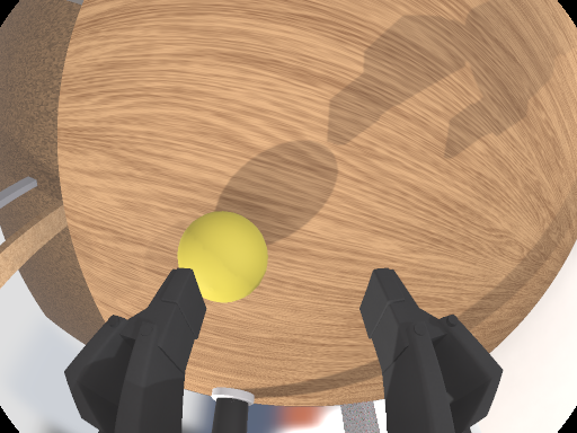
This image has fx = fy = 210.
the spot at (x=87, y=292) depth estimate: 156.6 cm
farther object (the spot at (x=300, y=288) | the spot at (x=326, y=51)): the spot at (x=300, y=288)
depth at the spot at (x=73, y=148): 11.3 cm
